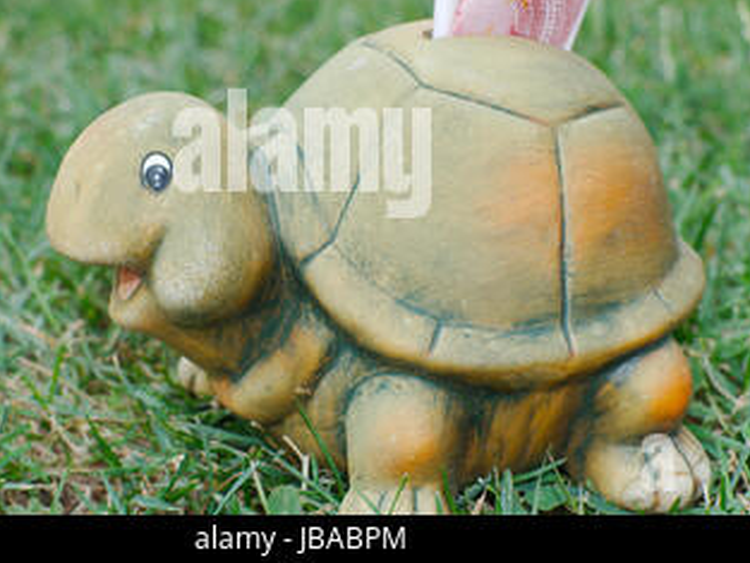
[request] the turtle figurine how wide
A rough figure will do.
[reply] Looks like 80 mm.
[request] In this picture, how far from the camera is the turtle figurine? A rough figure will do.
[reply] Somewhere near 261 mm.
